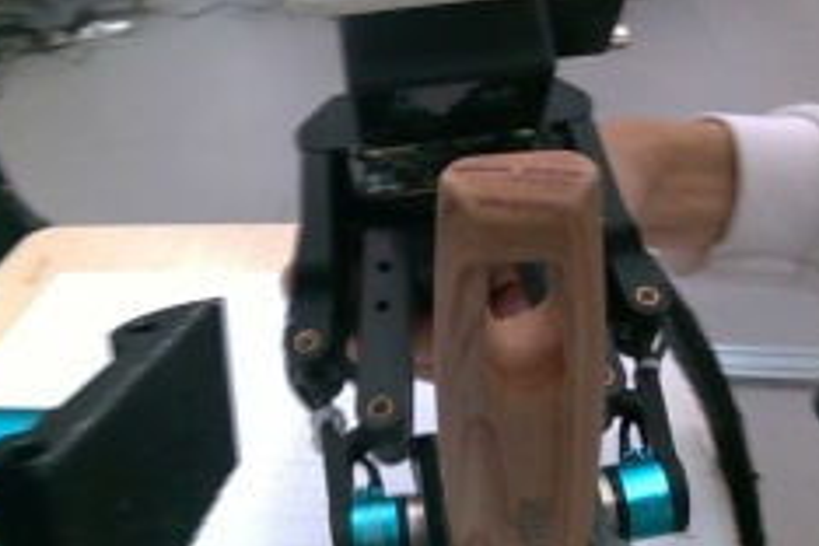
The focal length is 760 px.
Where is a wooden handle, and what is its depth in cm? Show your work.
Position in the image: (519, 365)
Opposite edges: (439, 413), (600, 413)
Apparent size = 600 - 439 = 161 px
Physical size ≈ 2.1 cm
Depth = focal length * physical size / apparent size = 760 * 2.1 / 161 = 9.9 cm
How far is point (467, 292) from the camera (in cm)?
8.7
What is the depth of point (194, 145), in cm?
215.6
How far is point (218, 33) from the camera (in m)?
2.909
